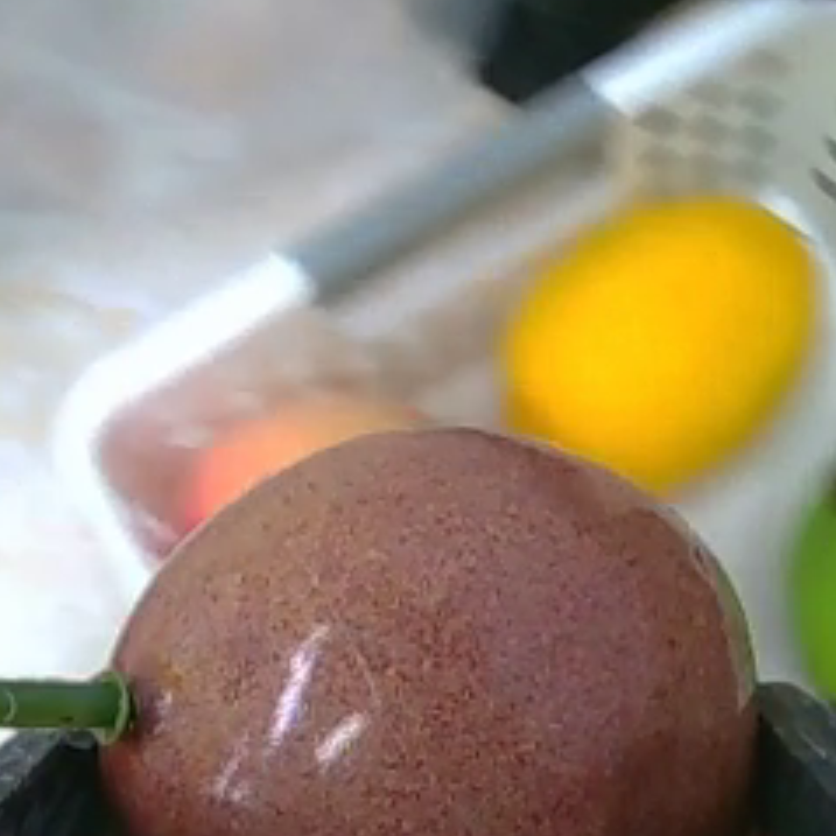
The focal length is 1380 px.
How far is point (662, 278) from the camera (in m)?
0.316
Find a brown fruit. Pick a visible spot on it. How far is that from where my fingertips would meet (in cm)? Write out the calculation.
Where the fingertips would meet: at (458, 701), depth ~ 14.9 cm
Brown fruit: at (431, 718), depth ~ 10.8 cm
Ahead = object depth - fingertip depth = 10.8 - 14.9 = -4.1 cm
Right of the fingertips ~ -0.1 cm
Down from the fingertips ~ -0.4 cm
Total distance = sqrt(ahead**2 + right**2 + down**2) = sqrt((-4.1)**2 + (-0.1)**2 + (-0.4)**2) = 4.1 cm
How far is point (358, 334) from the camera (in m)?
0.329
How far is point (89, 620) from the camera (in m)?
0.371
